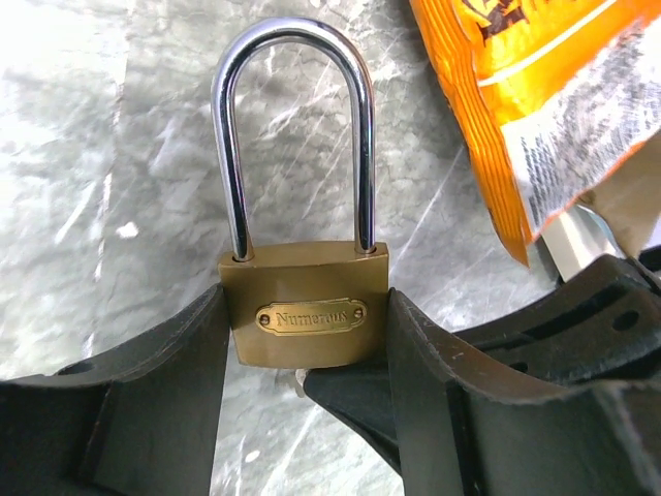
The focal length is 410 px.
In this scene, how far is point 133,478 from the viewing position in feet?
0.240

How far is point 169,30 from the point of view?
0.142 metres

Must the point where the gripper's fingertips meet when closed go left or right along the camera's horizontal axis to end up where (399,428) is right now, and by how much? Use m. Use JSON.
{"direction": "right", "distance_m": 0.026}

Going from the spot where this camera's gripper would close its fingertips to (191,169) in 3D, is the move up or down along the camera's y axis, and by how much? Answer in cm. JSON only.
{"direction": "up", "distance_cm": 5.0}

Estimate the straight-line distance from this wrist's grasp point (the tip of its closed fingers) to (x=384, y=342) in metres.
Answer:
0.031

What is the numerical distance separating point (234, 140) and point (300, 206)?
76mm

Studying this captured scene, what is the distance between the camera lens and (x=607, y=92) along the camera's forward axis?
19.4 centimetres

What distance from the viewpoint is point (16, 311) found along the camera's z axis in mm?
139

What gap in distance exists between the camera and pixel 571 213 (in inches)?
11.20

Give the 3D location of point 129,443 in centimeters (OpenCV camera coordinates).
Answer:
(-3.4, 3.3, 6.8)

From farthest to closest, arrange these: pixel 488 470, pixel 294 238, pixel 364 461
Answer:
pixel 364 461 → pixel 294 238 → pixel 488 470

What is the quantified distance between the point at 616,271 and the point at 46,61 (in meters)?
0.192

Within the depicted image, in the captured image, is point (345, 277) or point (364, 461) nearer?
point (345, 277)

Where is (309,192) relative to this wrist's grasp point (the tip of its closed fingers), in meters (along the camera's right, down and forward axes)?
(-0.004, -0.045, 0.045)

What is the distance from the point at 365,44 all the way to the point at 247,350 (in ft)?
0.482

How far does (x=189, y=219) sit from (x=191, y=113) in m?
0.042

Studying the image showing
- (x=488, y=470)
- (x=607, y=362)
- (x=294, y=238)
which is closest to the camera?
(x=488, y=470)

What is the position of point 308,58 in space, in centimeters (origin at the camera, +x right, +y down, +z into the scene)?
(-0.9, -8.3, 17.4)

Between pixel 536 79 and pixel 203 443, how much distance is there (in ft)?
0.600

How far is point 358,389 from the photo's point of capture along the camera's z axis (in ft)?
0.496

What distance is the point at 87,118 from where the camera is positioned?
0.135 m

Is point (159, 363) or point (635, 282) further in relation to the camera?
point (635, 282)

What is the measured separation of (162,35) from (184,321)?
0.103m

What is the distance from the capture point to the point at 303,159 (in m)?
0.187

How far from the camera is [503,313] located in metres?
0.336

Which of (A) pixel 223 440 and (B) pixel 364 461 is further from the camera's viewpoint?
(B) pixel 364 461

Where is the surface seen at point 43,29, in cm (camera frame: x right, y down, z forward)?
(-8.8, -6.8, 12.3)
